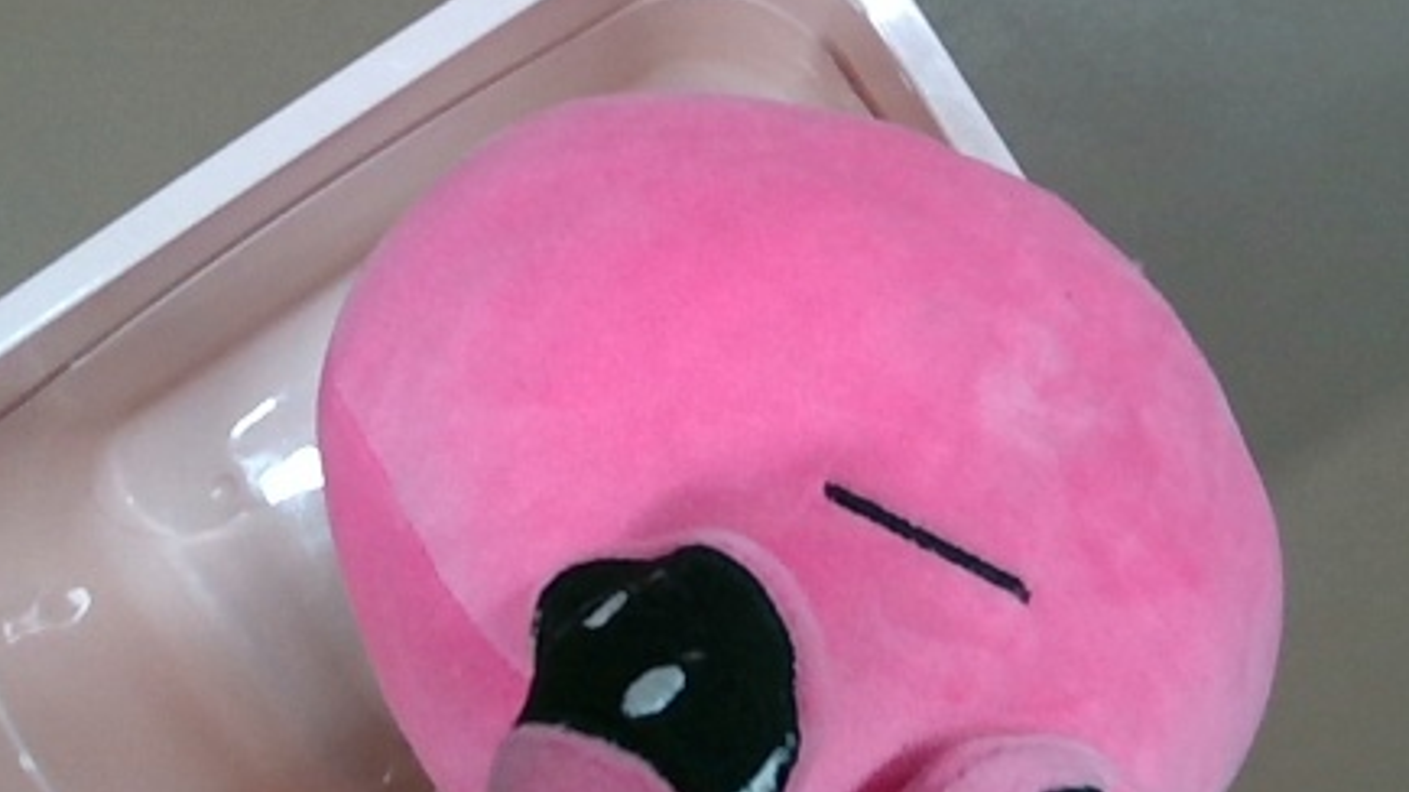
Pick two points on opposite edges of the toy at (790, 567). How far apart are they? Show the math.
Physical size ~ 14.5 cm
Endpoints: (374, 656), (1253, 470)
Apparent size = sqrt((1253 - 374)**2 + (656 - 470)**2) = 898 px
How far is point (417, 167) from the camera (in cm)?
36.4
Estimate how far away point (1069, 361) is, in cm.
19.3
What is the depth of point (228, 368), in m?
0.429
